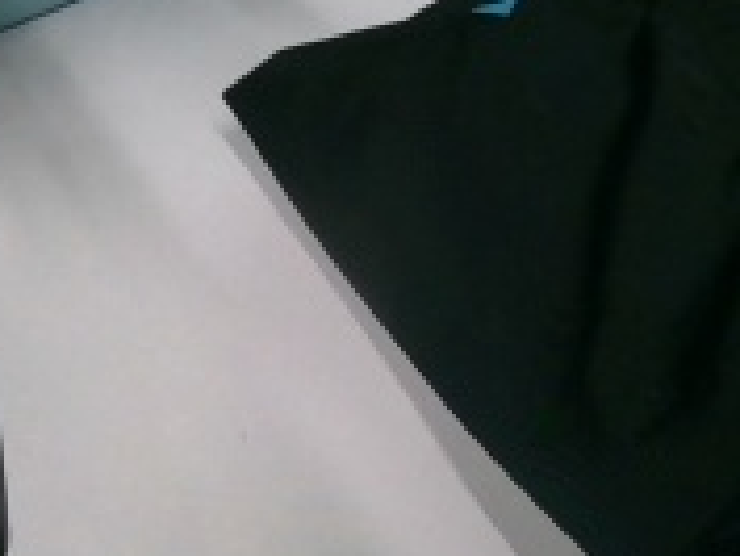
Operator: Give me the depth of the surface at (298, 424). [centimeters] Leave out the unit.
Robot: 21.3
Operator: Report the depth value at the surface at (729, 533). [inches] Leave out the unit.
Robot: 6.3
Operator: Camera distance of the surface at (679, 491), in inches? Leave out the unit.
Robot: 6.4
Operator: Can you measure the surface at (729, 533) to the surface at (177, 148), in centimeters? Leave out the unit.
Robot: 20.1
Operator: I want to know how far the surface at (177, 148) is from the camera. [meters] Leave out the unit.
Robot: 0.292
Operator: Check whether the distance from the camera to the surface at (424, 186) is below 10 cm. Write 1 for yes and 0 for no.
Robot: 0
